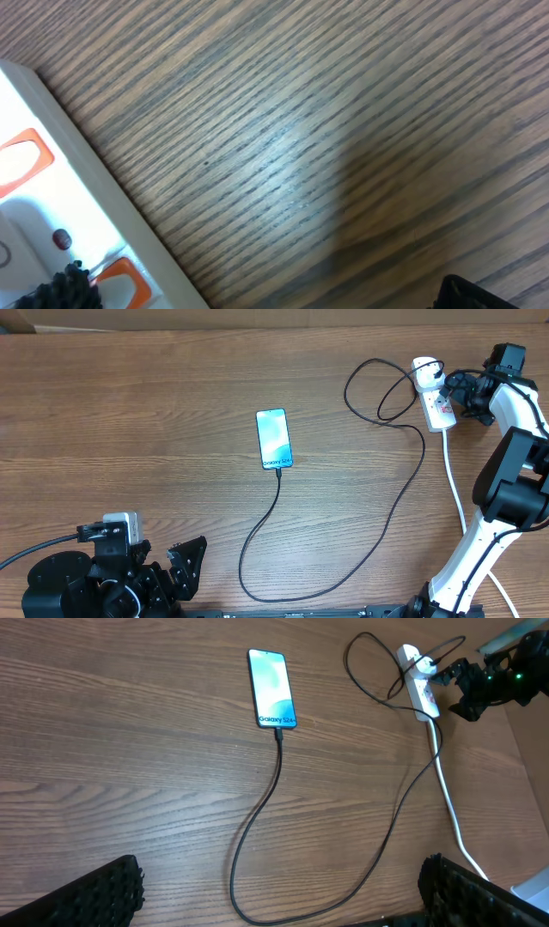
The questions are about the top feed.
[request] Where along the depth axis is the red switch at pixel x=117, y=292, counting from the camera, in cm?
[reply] About 10 centimeters.
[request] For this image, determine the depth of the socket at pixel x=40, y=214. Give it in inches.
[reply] About 4 inches.
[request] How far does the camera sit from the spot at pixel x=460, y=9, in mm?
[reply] About 109 millimeters.
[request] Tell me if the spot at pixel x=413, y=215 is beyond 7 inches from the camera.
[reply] Nope.
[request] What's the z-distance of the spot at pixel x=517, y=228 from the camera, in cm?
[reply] About 10 centimeters.
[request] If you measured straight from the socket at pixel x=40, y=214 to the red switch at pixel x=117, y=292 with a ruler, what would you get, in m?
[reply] About 0.03 meters.
